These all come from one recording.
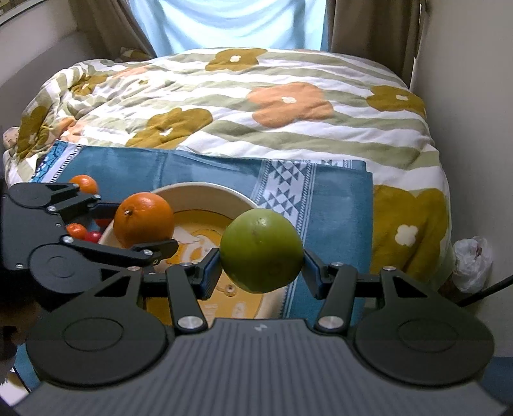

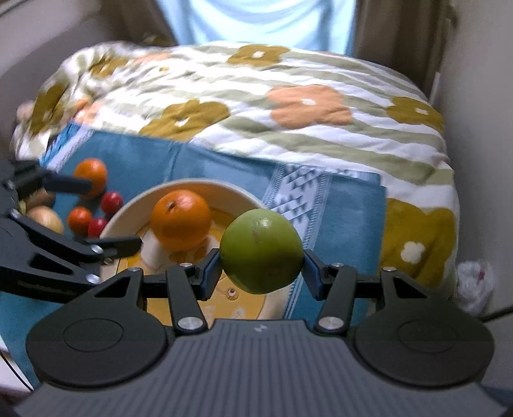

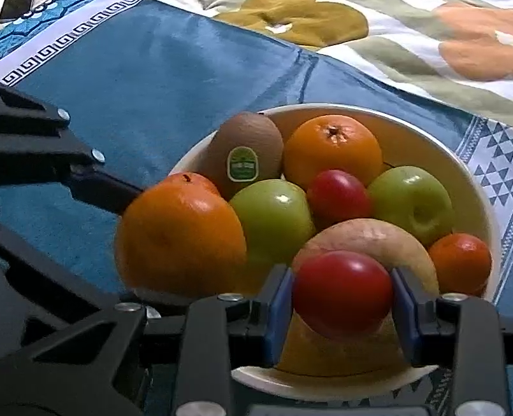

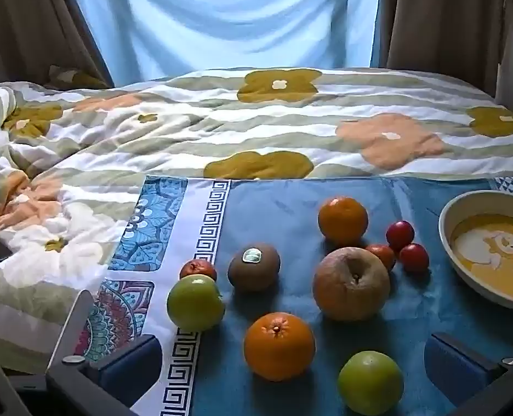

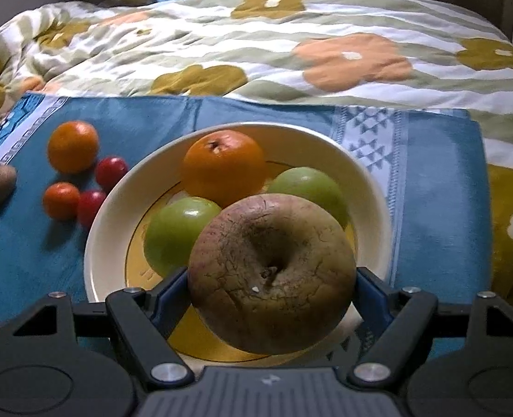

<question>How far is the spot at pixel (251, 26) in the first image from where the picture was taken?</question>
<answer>119.2 cm.</answer>
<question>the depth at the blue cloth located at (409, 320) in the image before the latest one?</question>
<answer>37.2 cm.</answer>
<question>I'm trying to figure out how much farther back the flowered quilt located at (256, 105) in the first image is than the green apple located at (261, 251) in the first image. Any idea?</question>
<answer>61.3 cm.</answer>
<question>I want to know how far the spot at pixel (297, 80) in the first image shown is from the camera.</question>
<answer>81.4 cm.</answer>
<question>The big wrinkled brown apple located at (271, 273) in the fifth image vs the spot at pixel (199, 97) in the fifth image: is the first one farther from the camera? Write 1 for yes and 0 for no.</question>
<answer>0</answer>
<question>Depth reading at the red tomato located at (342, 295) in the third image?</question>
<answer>13.2 cm.</answer>
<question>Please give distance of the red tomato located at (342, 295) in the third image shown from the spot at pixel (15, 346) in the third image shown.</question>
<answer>9.1 cm.</answer>
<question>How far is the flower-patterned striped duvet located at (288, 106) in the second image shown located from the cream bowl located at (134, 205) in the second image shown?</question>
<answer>59.9 cm.</answer>
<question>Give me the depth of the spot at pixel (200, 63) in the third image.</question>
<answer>41.9 cm.</answer>
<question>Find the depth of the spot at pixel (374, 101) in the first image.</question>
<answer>71.1 cm.</answer>
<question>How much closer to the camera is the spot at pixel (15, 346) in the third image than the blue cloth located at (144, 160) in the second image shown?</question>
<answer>22.2 cm.</answer>
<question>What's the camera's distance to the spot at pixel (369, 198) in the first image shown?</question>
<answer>25.7 cm.</answer>
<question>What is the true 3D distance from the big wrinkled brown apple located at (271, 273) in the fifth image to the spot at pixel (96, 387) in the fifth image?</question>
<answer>7.6 cm.</answer>
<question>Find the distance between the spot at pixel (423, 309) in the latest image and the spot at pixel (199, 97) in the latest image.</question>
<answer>35.0 cm.</answer>
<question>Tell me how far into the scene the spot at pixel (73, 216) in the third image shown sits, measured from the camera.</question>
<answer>32.1 cm.</answer>
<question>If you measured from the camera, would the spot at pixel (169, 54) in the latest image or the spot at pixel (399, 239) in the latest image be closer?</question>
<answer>The spot at pixel (399, 239) in the latest image.</answer>
